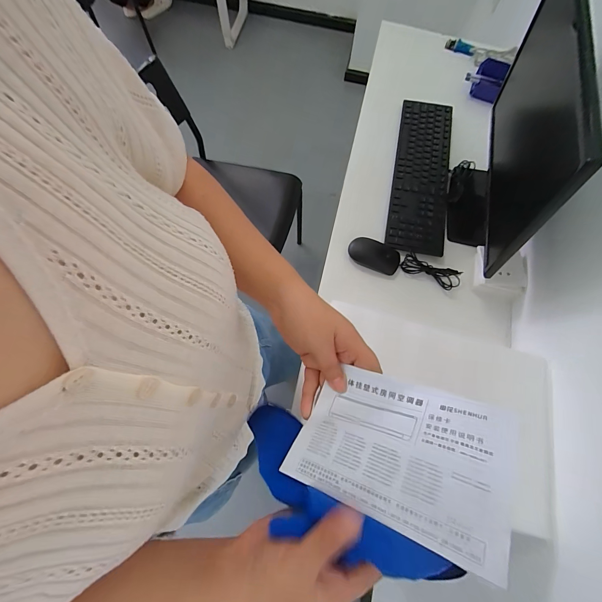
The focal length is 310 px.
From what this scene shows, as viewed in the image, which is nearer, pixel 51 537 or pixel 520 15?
pixel 51 537

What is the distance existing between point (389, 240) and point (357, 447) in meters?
0.490

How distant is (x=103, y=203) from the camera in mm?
162

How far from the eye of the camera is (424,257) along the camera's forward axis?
25.75 inches

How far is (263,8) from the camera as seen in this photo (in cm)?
186.6

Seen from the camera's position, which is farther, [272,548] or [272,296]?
[272,296]

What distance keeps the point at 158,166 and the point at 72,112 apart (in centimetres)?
7.7

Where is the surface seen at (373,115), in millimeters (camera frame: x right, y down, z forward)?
(193, -492, 816)

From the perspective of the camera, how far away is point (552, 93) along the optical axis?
708mm

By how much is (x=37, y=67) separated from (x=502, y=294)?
0.731 meters

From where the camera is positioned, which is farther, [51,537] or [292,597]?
[292,597]

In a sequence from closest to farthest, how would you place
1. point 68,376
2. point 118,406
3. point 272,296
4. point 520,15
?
point 68,376, point 118,406, point 272,296, point 520,15

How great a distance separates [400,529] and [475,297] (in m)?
0.535

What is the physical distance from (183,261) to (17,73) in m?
0.112

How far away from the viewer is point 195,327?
0.682ft

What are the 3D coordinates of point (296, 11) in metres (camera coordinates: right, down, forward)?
(-0.026, -1.693, 1.799)

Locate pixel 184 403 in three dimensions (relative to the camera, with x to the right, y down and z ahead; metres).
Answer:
(-0.076, 0.067, 0.202)

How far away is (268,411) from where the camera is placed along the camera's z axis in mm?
346

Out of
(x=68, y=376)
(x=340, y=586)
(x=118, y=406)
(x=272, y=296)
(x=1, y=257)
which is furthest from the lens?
(x=272, y=296)

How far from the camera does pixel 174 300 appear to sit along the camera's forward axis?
195 mm

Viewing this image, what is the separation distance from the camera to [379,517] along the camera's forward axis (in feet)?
0.715

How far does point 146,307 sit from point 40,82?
11.6cm

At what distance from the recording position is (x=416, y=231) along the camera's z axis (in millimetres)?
660
